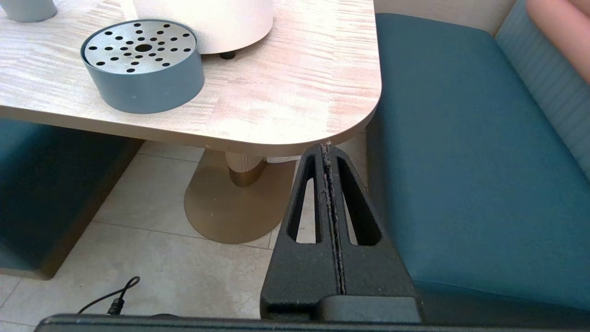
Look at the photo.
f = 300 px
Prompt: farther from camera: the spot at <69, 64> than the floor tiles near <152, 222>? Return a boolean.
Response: false

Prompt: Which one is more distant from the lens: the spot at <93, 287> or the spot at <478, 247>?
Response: the spot at <93, 287>

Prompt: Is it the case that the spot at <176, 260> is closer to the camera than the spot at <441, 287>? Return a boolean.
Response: false

